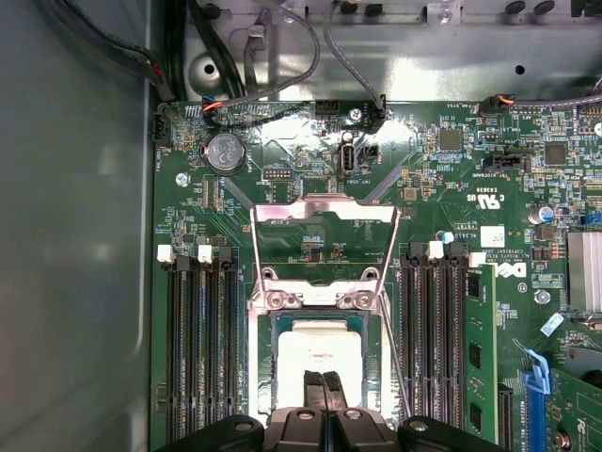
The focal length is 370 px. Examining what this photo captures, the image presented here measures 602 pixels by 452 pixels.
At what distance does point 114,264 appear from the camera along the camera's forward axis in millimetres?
168

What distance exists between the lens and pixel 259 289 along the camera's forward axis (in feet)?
0.64

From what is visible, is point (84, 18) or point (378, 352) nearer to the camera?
point (84, 18)

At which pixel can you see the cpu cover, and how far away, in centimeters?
(324, 208), 14.9 centimeters

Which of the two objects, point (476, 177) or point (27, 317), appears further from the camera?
point (476, 177)

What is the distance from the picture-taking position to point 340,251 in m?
0.20

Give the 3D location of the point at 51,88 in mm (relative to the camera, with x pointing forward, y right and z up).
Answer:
(125, -85, 48)

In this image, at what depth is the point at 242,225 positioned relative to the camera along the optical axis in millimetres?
202

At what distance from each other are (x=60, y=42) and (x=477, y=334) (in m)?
0.21

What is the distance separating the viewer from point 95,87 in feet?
0.50

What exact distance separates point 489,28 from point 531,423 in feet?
0.73

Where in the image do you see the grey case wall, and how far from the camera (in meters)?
(75,235), 0.139 meters

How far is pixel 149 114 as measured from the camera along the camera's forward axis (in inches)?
7.86

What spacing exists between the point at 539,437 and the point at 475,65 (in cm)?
20.7

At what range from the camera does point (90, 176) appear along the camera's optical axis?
14.9 centimetres

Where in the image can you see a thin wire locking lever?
(390, 337)

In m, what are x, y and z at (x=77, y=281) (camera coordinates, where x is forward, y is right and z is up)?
(0.140, -0.085, -0.019)

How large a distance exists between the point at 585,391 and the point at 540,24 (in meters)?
0.20

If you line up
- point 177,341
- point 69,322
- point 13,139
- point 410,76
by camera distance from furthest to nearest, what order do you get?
1. point 410,76
2. point 177,341
3. point 69,322
4. point 13,139

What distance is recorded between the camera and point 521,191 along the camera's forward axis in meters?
0.20
